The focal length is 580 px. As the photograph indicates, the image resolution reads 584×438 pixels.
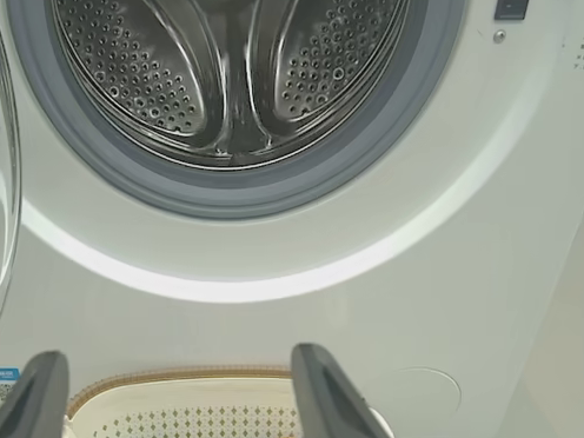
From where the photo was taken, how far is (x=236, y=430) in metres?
0.579

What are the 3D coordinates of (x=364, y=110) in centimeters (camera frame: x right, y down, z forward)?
(5.6, -8.6, 49.9)

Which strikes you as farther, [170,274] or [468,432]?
[468,432]

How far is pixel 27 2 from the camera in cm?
42.1

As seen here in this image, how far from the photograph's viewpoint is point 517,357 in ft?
1.974

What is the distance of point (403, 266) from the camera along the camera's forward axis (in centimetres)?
53.6

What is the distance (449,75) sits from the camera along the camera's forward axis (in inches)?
19.19

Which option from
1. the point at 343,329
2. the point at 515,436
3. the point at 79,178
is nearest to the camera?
the point at 79,178

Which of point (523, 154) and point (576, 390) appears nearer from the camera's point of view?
point (523, 154)

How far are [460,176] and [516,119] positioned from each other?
0.188 feet

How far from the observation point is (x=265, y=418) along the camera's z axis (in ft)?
1.900

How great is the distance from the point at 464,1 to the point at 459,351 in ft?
1.028

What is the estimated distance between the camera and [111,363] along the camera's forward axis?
549 millimetres

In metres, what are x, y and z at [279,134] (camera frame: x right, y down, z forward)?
(-0.011, -0.072, 0.525)

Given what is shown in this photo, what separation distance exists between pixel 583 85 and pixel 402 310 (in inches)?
8.83

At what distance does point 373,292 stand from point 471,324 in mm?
103

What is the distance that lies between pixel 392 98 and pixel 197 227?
0.190 meters

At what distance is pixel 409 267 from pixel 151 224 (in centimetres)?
23.1

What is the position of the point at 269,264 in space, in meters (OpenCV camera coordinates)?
(-0.020, 0.042, 0.539)

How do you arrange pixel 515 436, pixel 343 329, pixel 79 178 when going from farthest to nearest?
pixel 515 436, pixel 343 329, pixel 79 178

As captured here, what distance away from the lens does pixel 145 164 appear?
49.1 cm

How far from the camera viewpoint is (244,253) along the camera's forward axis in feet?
1.744

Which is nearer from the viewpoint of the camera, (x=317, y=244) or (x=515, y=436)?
(x=317, y=244)
